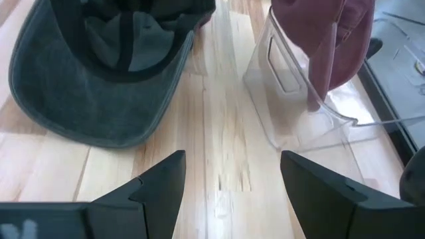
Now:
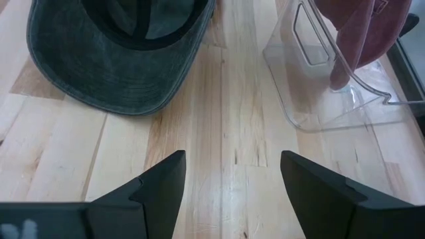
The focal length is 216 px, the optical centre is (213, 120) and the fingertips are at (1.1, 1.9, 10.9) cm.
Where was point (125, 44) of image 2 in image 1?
[108, 77]
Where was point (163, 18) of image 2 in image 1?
[145, 51]
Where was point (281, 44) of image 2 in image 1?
[260, 69]
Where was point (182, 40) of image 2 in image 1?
[164, 72]
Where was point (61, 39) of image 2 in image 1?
[43, 77]
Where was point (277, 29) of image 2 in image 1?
[254, 56]
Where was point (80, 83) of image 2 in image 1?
[62, 118]
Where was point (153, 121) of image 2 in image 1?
[137, 152]
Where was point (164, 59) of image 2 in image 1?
[147, 91]
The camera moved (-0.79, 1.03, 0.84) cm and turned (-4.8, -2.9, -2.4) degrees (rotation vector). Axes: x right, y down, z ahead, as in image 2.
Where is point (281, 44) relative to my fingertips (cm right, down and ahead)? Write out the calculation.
In image 1: (260, 69)
Lens distortion: small
Corrected for the turn = (260, 69) rotated by (4.8, 2.9, 2.4) degrees = (275, 51)
Disparity in y = 51 − 44 = 7 px, too small to triangulate
Estimated depth ≈ 28.0 cm
Right of the camera ≈ 9.0 cm
Down from the camera ≈ -10.0 cm
From the fingertips = (right, down, depth) − fingertips = (9.0, -10.0, 28.0) − (1.1, 1.9, 10.9) = (7.9, -11.9, 17.1) cm
Is that point where the fingertips would close? no
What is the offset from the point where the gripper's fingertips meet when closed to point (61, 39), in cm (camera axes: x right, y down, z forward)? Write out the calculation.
In image 1: (43, 77)
Lens distortion: small
Corrected for the turn = (43, 77) rotated by (4.8, 2.9, 2.4) degrees = (59, 53)
Disparity in y = 53 − 39 = 14 px
Pixels from centre = 53 − 120 = -67 px
Depth = (focal length × move down − pixels from centre × move ahead) ÷ disparity = (216 × 1.03 − (-67) × 0.84) ÷ 14 = (222.48 − (-56.28)) ÷ 14 = 278.76 ÷ 14 = 19.9 cm
Right of the camera ≈ -14.2 cm
Down from the camera ≈ -7.6 cm
From the fingertips = (right, down, depth) − fingertips = (-14.2, -7.6, 19.9) − (1.1, 1.9, 10.9) = (-15.3, -9.5, 9.0) cm
Is that point where the fingertips would close? no
